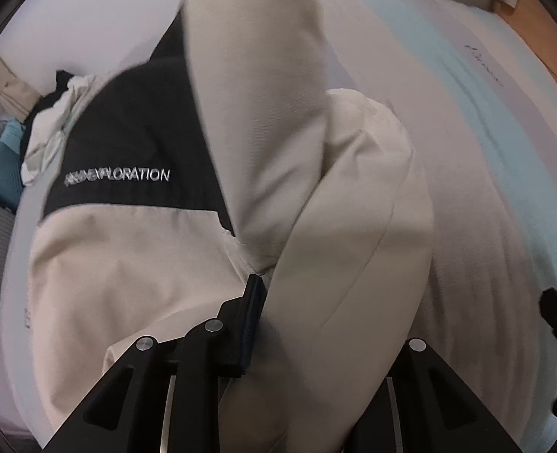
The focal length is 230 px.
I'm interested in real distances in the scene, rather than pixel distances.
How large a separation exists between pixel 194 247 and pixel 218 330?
89 mm

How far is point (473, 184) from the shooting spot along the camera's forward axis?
0.509 feet

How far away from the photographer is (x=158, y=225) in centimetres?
15.7

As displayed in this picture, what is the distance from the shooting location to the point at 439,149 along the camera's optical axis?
17.5cm

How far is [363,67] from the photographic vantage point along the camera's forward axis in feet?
0.847

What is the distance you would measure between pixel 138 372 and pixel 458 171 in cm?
26.0

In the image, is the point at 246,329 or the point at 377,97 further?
the point at 377,97

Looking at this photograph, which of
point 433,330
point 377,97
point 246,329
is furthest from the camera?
point 377,97

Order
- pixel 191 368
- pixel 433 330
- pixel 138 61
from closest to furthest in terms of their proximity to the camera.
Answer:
pixel 191 368 → pixel 433 330 → pixel 138 61

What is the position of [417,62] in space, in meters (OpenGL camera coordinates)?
(0.222, 0.266, -0.247)

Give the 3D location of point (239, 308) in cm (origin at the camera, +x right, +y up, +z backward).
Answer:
(-1.6, -3.3, -8.8)

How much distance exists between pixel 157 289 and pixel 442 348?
211 millimetres

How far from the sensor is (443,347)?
118 millimetres

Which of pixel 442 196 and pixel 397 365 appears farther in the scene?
pixel 442 196

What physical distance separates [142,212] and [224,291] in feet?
0.304

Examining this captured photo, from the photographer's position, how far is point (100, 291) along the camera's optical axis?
0.135m

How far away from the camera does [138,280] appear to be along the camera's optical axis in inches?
5.56

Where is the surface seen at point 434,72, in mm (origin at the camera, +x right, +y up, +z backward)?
(244, 245, -236)

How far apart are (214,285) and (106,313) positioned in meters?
0.096

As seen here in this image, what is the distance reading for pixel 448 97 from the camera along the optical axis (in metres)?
0.212

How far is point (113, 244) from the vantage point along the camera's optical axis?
0.495ft

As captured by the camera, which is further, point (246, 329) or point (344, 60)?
point (344, 60)
